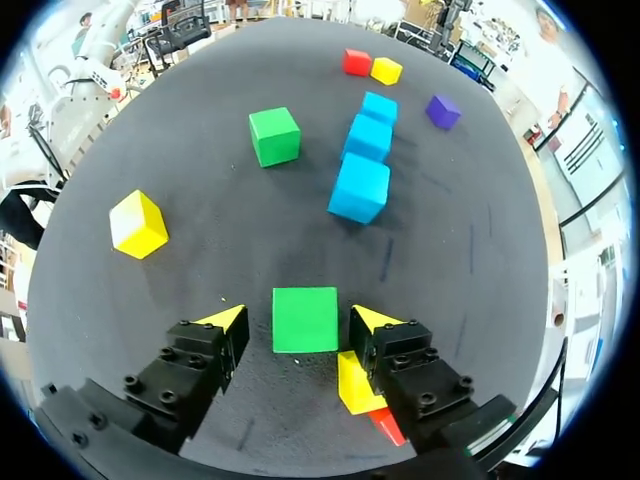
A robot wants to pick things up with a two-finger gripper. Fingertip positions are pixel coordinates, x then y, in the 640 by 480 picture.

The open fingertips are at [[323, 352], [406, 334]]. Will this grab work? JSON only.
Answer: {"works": false, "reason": "finger_hits_object"}

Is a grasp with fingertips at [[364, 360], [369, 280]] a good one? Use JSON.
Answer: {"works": false, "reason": "misses"}

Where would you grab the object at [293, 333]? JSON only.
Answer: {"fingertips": [[255, 316], [348, 316]]}

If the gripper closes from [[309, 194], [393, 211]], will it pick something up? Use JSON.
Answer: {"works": true}

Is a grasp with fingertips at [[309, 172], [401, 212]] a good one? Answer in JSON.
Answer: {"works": true}

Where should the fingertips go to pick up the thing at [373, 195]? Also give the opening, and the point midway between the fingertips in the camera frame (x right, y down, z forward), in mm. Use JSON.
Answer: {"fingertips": [[317, 183], [390, 208]], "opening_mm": 53, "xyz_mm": [32, -25, 138]}

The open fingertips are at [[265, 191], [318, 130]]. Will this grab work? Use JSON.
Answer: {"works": false, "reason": "slips"}

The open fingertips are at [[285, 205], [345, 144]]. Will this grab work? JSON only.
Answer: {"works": false, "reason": "misses"}

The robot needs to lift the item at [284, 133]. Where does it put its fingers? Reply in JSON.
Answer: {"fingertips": [[241, 152], [305, 136]]}

